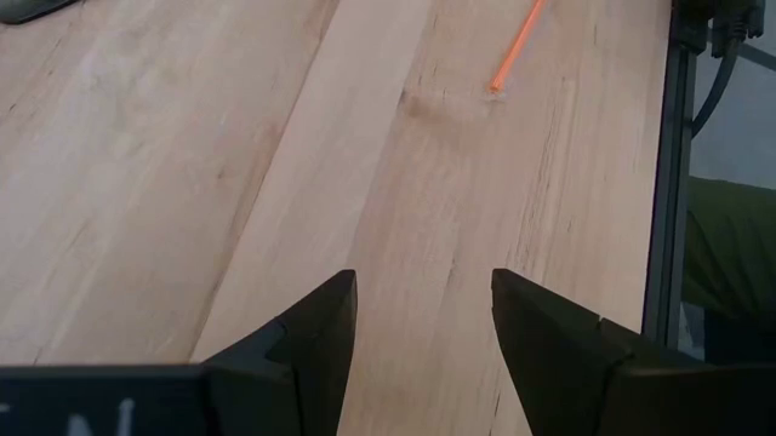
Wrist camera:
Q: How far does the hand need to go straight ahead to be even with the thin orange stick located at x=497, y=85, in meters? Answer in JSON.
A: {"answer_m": 0.13}
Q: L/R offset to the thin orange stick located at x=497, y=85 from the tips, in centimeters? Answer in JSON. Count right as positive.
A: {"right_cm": 5}
